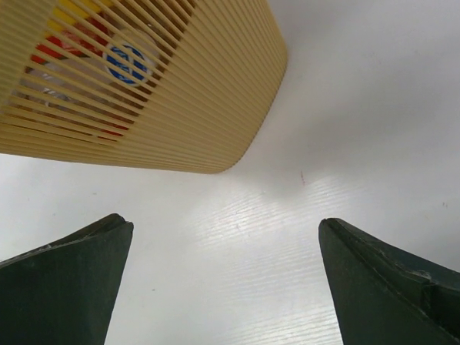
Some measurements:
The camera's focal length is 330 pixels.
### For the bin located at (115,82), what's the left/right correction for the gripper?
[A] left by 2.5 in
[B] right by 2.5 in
[A] left by 2.5 in

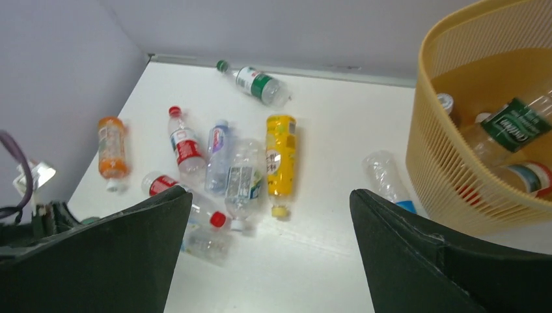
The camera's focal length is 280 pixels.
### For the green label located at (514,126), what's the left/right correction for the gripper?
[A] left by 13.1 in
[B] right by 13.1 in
[B] right by 13.1 in

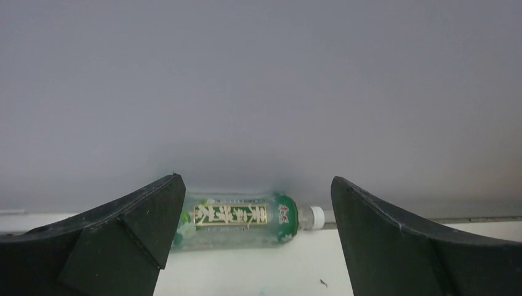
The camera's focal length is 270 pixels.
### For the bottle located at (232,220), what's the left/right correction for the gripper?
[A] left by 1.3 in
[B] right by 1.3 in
[A] left by 1.3 in

